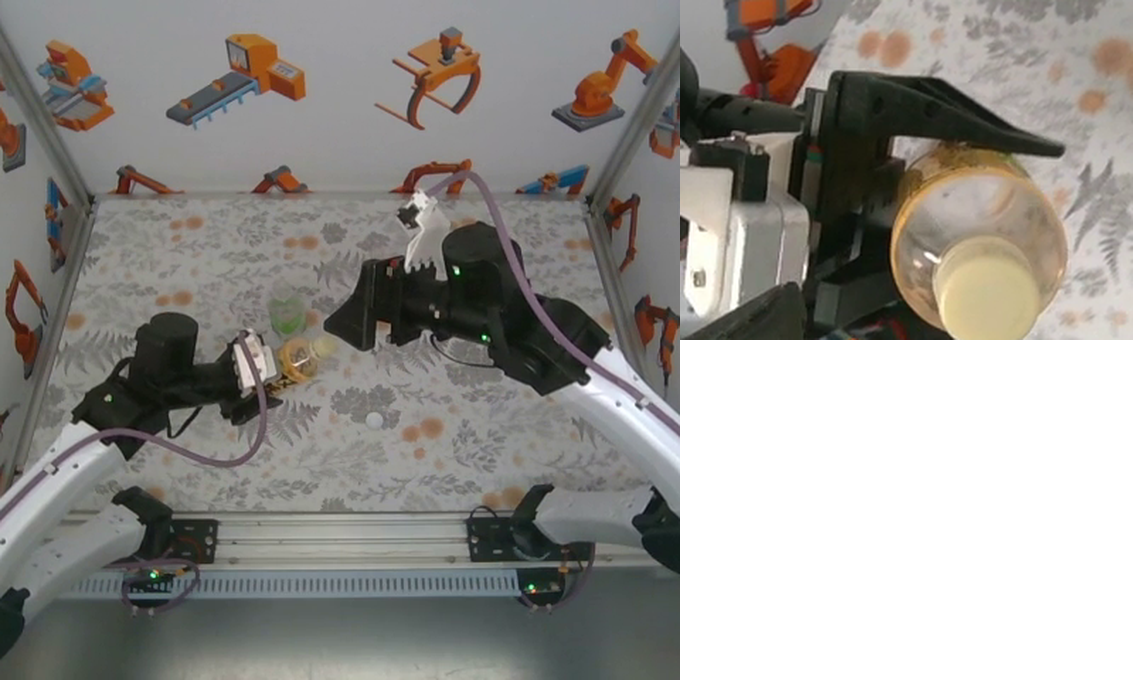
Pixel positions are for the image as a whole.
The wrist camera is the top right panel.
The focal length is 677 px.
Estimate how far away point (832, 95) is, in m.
0.257
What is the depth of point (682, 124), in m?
0.291
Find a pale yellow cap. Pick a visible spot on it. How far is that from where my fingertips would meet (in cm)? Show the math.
Where the fingertips would meet: pixel (970, 302), depth ≈ 14.9 cm
Pale yellow cap: pixel (991, 296), depth ≈ 19.4 cm
Forward = object depth - fingertip depth = 19.4 - 14.9 = 4.5 cm
Right of the fingertips ≈ 0.5 cm
Down from the fingertips ≈ 0.4 cm
Distance = √(forward² + right² + down²) = √(4.5² + 0.5² + 0.4²) = 4.5 cm
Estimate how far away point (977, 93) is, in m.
0.614
